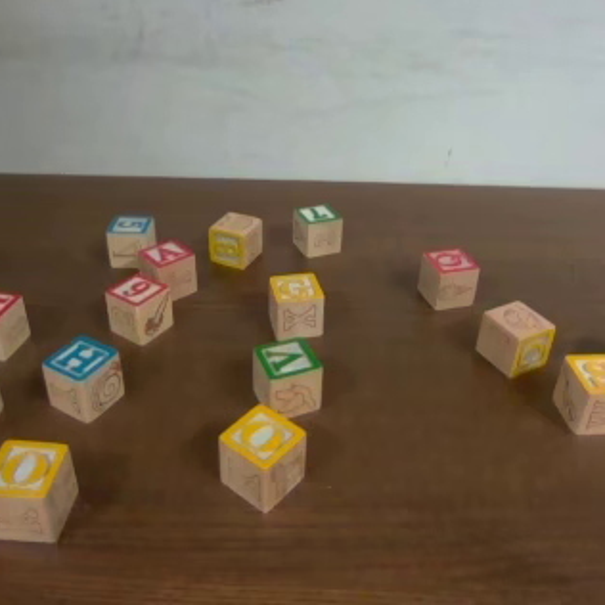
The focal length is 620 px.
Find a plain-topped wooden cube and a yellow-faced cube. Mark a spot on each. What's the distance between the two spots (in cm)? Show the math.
Plain-topped wooden cube: pixel (517, 334), depth ≈ 36.1 cm
Yellow-faced cube: pixel (598, 393), depth ≈ 32.0 cm
Offset in the image plane ≈ 3.7 cm
Depth offset = 36.1 - 32.0 = 4.1 cm
Total distance = √(offset in the image plane² + depth offset²) = √(3.7² + 4.1²) = 5.5 cm
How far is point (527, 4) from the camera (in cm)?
53.3
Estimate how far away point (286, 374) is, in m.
0.329
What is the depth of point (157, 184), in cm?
60.9
